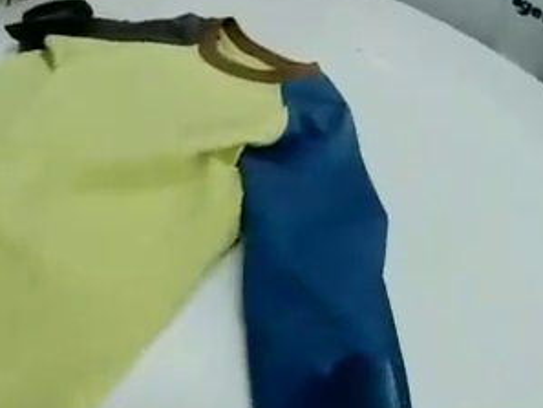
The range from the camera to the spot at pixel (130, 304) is 16 centimetres.
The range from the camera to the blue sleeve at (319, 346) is 16 centimetres.
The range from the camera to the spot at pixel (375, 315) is 18 centimetres.
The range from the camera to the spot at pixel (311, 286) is 18 centimetres.
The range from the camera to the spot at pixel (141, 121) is 26 centimetres.
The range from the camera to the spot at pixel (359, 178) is 25 centimetres.
